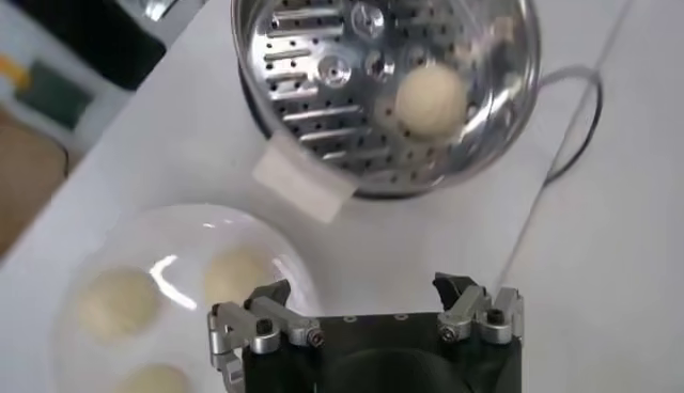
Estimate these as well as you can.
> I want to know how far pixel (561, 108) is from the camera.
(A) 59.9 cm
(B) 29.6 cm
(C) 42.1 cm
(D) 85.2 cm
(A)
> Compute the depth of pixel (448, 46) in camera coordinates.
(A) 58.6 cm
(B) 28.6 cm
(C) 83.8 cm
(D) 40.9 cm
(D)
> Given 20 cm, is pixel (360, 127) nearer the camera than that?
(A) No
(B) Yes
(A)
> farther from camera: pixel (201, 349) than pixel (586, 235)?
(A) No
(B) Yes
(A)
> What depth does the camera see pixel (201, 147) at?
(A) 27.3 cm
(B) 47.7 cm
(B)
> Tell me if pixel (395, 272) is nearer to the camera than 80 cm.
(A) No
(B) Yes
(B)
> Tell me the distance between pixel (448, 46) and pixel (360, 127).
(A) 4.2 cm
(B) 28.1 cm
(C) 14.9 cm
(D) 7.9 cm
(C)
